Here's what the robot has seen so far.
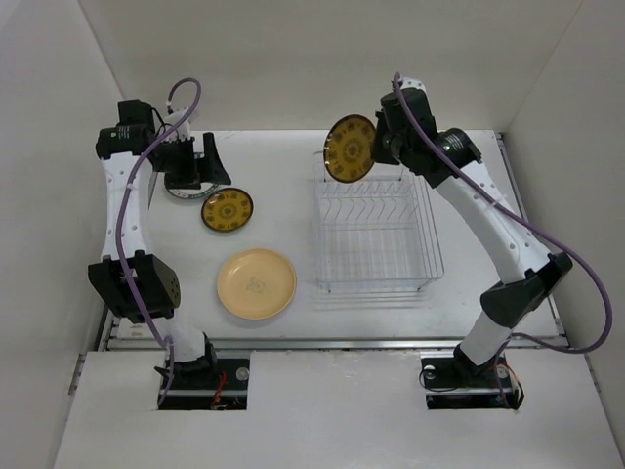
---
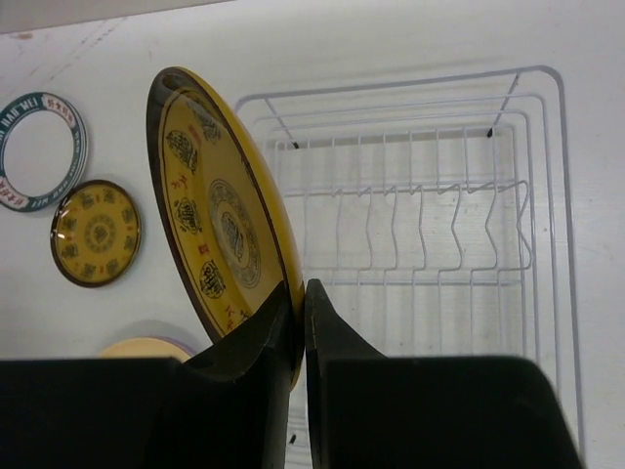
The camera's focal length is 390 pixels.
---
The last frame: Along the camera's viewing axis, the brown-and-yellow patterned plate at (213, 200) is 195 mm out.
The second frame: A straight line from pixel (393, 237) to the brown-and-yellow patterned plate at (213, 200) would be 296 mm long.
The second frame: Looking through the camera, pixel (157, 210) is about 531 mm away.
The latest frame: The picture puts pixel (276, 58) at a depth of 511 mm.
